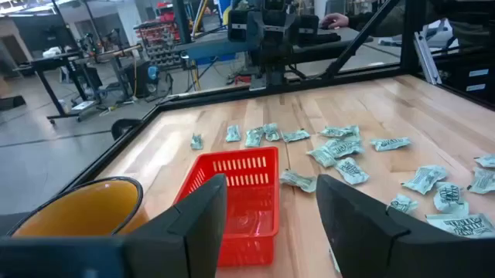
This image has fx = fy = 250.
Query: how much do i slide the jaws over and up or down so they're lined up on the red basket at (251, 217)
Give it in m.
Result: 0.009 left, then 0.103 down
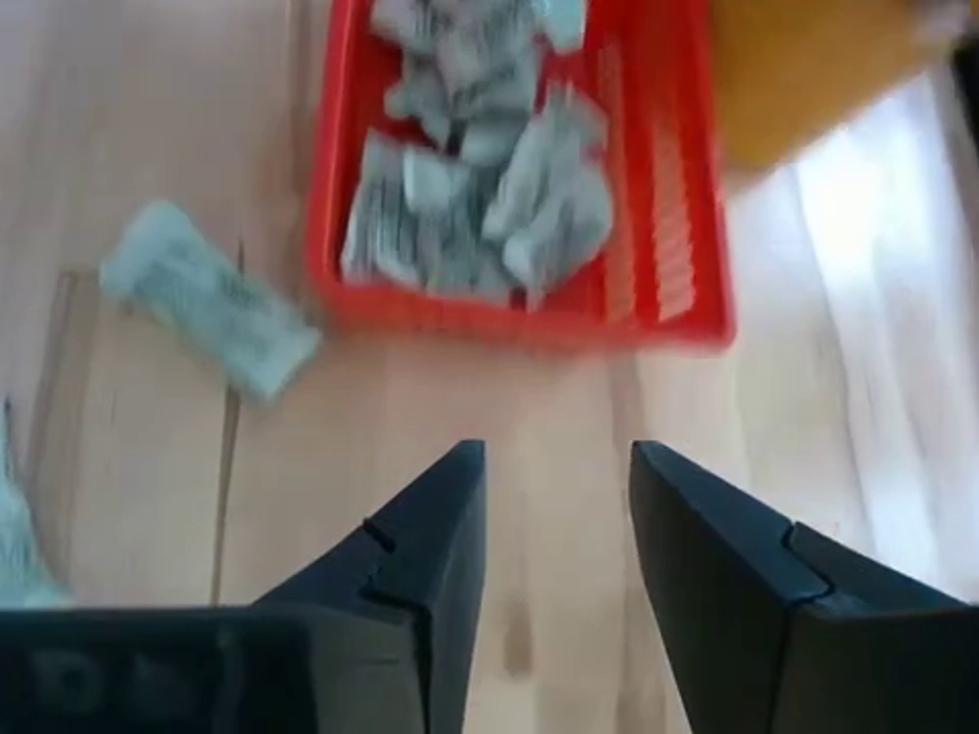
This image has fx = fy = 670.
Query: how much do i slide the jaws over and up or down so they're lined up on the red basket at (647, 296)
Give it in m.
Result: 0.033 right, then 0.002 up
